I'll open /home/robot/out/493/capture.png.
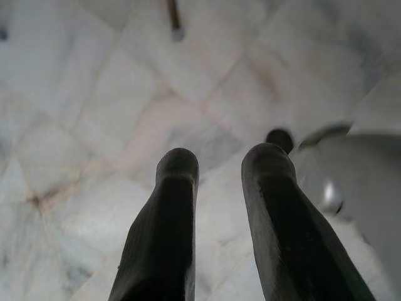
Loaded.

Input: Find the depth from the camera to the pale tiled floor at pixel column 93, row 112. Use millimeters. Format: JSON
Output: {"estimate_mm": 620}
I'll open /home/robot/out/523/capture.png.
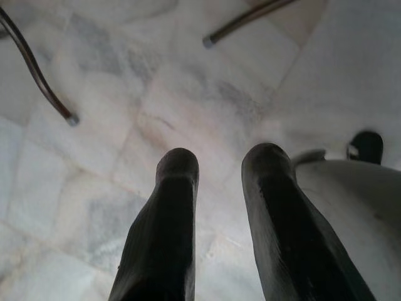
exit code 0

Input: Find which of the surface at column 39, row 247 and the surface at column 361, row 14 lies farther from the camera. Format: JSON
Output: {"estimate": "surface at column 39, row 247"}
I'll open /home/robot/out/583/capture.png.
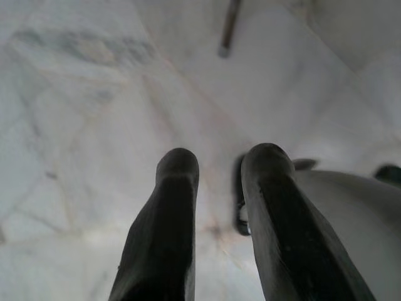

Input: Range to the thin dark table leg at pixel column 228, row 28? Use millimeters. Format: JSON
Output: {"estimate_mm": 526}
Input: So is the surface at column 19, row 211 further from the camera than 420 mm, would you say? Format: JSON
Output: {"estimate": true}
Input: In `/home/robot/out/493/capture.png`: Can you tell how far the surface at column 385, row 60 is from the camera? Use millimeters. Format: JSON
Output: {"estimate_mm": 549}
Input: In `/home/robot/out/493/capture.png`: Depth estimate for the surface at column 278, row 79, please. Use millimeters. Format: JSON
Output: {"estimate_mm": 573}
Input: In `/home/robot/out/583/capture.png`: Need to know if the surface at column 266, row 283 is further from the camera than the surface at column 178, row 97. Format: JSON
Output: {"estimate": false}
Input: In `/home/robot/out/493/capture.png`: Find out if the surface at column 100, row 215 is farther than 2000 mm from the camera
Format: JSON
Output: {"estimate": false}
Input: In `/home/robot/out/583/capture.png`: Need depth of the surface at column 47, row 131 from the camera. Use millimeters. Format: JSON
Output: {"estimate_mm": 634}
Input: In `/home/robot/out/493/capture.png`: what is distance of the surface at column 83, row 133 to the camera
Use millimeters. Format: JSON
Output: {"estimate_mm": 629}
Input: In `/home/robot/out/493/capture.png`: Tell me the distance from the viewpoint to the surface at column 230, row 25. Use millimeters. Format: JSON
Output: {"estimate_mm": 570}
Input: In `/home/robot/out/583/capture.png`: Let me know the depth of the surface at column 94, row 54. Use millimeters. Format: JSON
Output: {"estimate_mm": 613}
